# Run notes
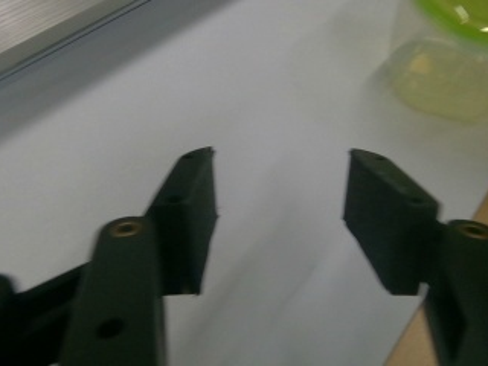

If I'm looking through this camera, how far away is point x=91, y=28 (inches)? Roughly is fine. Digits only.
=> 9
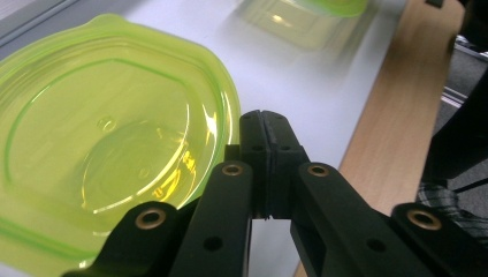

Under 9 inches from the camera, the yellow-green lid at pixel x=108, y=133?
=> Yes
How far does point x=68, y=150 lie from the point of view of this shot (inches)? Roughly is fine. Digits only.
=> 6
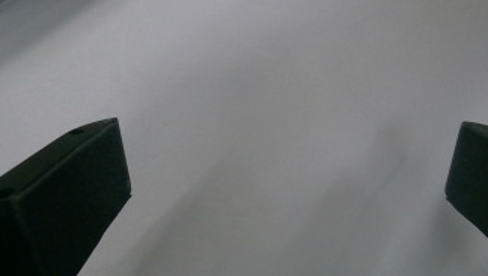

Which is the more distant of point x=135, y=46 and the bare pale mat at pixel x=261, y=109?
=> point x=135, y=46
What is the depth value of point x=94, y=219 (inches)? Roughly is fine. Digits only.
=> 3
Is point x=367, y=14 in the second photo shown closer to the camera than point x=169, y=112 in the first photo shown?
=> No
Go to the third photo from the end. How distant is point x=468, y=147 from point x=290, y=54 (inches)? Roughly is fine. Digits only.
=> 5
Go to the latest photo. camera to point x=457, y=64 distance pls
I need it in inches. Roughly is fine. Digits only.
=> 5
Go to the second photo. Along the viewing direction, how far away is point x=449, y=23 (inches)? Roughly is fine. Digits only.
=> 10
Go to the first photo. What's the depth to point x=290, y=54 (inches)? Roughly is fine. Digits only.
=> 8
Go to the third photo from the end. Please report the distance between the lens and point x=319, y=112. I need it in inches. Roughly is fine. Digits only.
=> 8
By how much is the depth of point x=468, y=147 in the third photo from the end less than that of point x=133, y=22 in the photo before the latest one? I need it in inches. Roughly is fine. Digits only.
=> 1
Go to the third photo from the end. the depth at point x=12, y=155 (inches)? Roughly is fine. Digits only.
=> 7
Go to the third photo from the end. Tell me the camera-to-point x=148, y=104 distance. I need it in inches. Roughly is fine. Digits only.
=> 8
